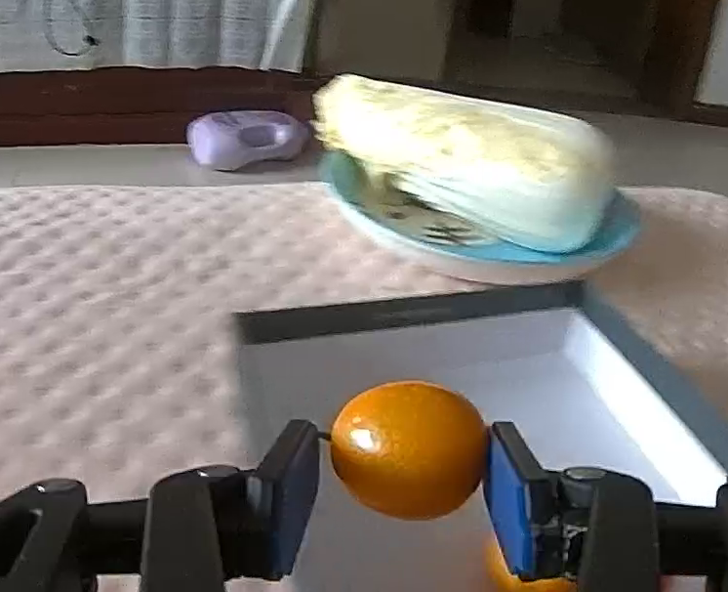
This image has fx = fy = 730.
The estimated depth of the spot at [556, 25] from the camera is 333.5 cm.
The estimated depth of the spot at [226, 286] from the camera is 38.5 cm.
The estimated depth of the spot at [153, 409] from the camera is 30.0 cm.
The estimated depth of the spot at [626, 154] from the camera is 211.8 cm.
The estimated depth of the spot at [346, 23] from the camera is 199.8 cm.
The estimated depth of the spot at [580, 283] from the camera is 34.4 cm.
